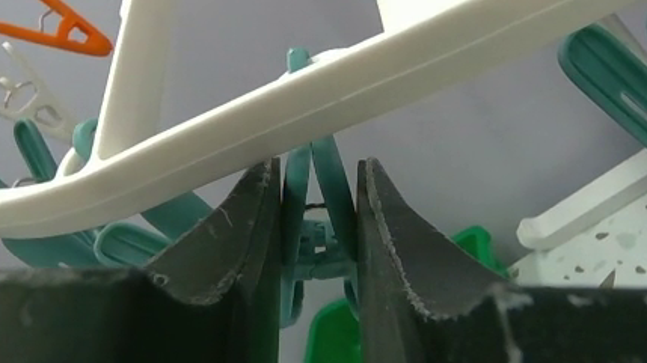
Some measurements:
Left/right offset of the teal clip at (297, 178) with respect to the end effector?
Answer: Left 0.5 cm.
